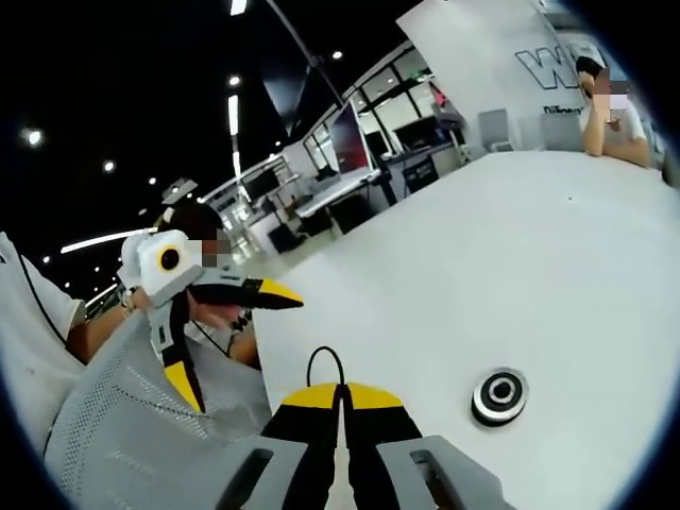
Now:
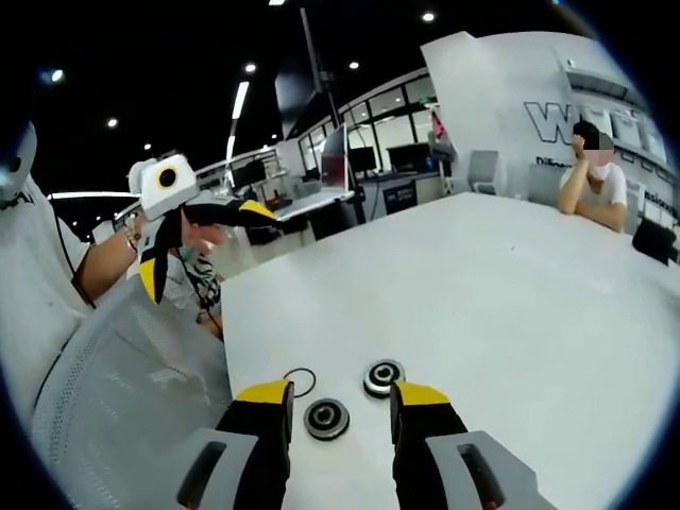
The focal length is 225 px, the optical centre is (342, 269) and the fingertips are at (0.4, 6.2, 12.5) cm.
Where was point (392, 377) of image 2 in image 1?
[514, 395]
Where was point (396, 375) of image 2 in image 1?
[519, 390]
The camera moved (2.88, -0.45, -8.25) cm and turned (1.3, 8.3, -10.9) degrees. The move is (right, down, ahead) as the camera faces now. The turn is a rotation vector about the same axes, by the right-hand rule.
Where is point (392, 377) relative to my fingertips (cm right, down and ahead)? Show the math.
In image 1: (514, 395)
Lens distortion: too large to triangulate
Estimated depth: about 19.6 cm
Right of the camera: about 4.8 cm
Down from the camera: about 10.4 cm
From the fingertips = (right, down, depth) - fingertips = (4.8, 10.4, 19.6) - (0.4, 6.2, 12.5) = (4.4, 4.2, 7.1) cm
If I closed now, would that point be between the fingertips? no
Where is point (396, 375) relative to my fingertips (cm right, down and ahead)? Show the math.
In image 1: (519, 390)
Lens distortion: too large to triangulate
Estimated depth: about 19.6 cm
Right of the camera: about 5.2 cm
Down from the camera: about 10.2 cm
From the fingertips = (right, down, depth) - fingertips = (5.2, 10.2, 19.6) - (0.4, 6.2, 12.5) = (4.8, 4.0, 7.1) cm
If I closed now, would that point be between the fingertips? no
